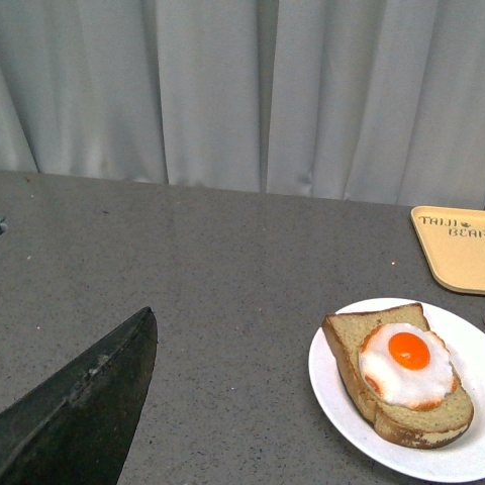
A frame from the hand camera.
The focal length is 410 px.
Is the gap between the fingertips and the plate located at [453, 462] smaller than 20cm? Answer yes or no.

no

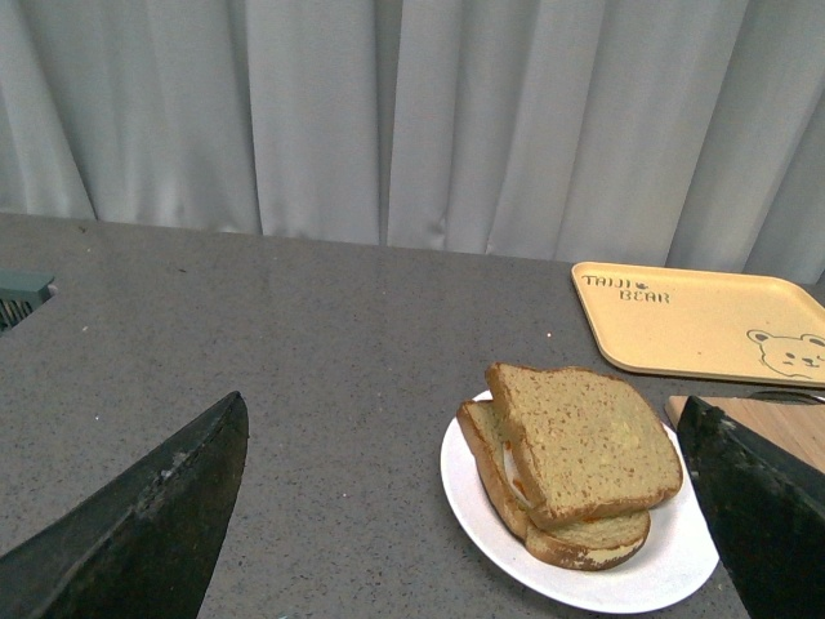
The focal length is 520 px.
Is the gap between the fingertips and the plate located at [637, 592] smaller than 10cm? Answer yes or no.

no

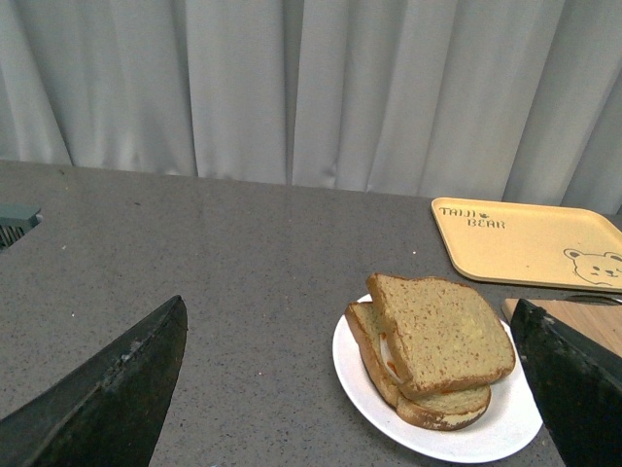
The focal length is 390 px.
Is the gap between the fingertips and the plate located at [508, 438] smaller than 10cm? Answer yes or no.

no

